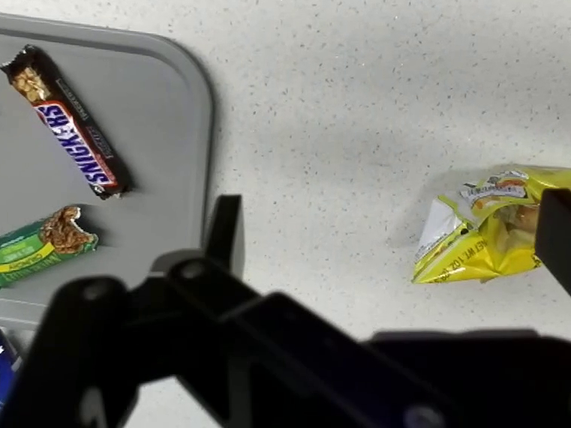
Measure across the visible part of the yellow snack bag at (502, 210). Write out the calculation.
Physical span ≈ 8.2 cm
Opposite edges: (501, 171), (506, 277)
Span in pixels = √((506 − 501)² + (277 − 171)²) = 106 px
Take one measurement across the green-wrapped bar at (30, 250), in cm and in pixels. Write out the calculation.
Physical span ≈ 4.2 cm
Opposite edges: (21, 227), (39, 270)
Span in pixels = √((39 − 21)² + (270 − 227)²) = 47 px
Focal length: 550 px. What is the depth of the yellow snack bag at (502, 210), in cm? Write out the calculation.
Distance from the camera = focal length × physical span ÷ span in pixels = 550 × 8.2 ÷ 106 = 42.5 cm
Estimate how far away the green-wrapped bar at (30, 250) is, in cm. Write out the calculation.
Distance from the camera = focal length × physical span ÷ span in pixels = 550 × 4.2 ÷ 47 = 49.1 cm
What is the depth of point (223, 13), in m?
0.412
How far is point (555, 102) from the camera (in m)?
0.428
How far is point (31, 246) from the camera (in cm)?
47.6
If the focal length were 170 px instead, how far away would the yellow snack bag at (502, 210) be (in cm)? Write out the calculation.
Distance from the camera = focal length × physical span ÷ span in pixels = 170 × 8.2 ÷ 106 = 13.2 cm
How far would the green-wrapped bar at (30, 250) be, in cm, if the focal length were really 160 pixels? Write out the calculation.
Distance from the camera = focal length × physical span ÷ span in pixels = 160 × 4.2 ÷ 47 = 14.3 cm
